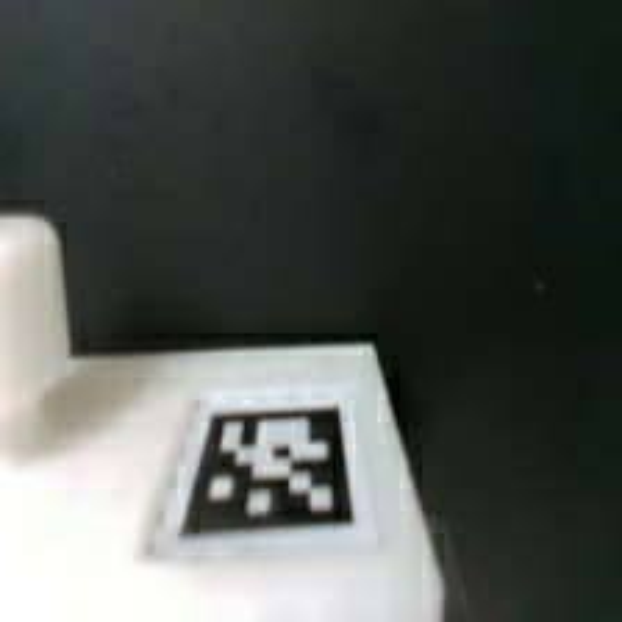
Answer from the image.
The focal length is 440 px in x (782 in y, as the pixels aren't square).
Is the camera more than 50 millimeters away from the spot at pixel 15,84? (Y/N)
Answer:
Y
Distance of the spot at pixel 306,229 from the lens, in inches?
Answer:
About 3.9 inches from the camera.
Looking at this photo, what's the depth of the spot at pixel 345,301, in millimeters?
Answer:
102 millimeters from the camera.
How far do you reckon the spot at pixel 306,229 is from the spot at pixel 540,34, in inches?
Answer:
approx 2.2 inches
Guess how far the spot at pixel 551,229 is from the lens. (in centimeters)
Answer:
The camera is 10.1 centimeters from the spot at pixel 551,229.
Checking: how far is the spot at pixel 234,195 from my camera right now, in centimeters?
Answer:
The depth is 9.8 centimeters.
